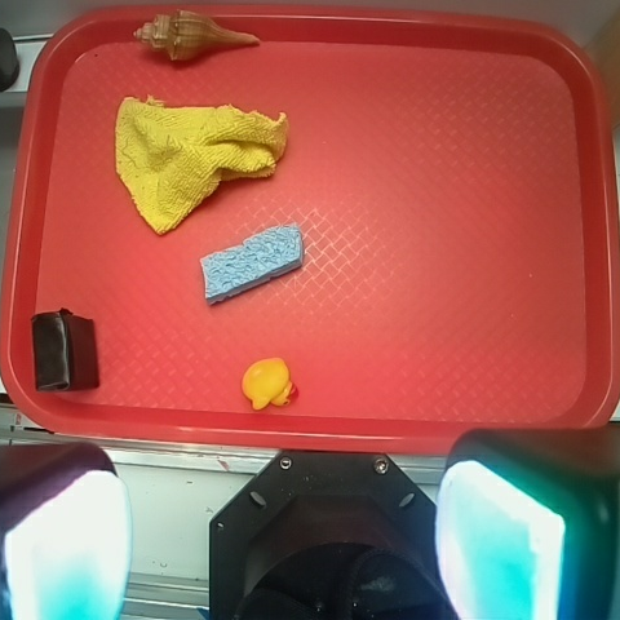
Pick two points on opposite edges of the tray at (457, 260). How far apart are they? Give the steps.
True size ≈ 46.2 cm
Edges: (11, 217), (619, 239)
Size in the image = √((619 - 11)² + (239 - 217)²) = 608 px
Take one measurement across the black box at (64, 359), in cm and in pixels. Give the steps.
True size ≈ 5.6 cm
Edges: (61, 310), (67, 390)
Size in the image = √((67 - 61)² + (390 - 310)²) = 80 px
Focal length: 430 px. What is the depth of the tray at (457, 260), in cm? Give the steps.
Distance = focal length × true size / size in the image = 430 × 46.2 / 608 = 32.7 cm
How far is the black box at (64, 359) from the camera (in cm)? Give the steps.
Distance = focal length × true size / size in the image = 430 × 5.6 / 80 = 30.1 cm
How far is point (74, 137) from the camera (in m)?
0.337
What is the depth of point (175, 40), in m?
0.325
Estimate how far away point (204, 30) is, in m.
0.326
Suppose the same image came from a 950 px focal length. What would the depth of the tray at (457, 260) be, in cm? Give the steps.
Distance = focal length × true size / size in the image = 950 × 46.2 / 608 = 72.2 cm
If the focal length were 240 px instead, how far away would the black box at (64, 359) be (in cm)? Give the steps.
Distance = focal length × true size / size in the image = 240 × 5.6 / 80 = 16.8 cm
